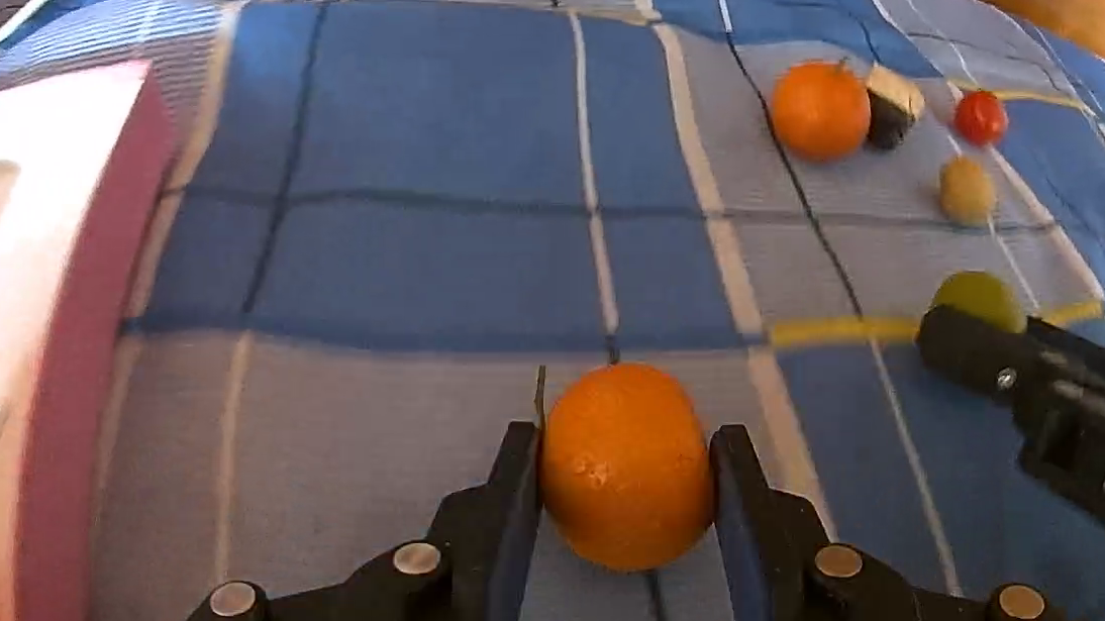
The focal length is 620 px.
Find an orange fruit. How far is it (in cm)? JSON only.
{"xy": [626, 488], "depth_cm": 9.5}
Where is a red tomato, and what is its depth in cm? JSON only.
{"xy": [980, 118], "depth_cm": 25.5}
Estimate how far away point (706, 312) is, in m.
0.171
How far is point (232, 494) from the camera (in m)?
0.108
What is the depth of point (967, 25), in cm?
36.0
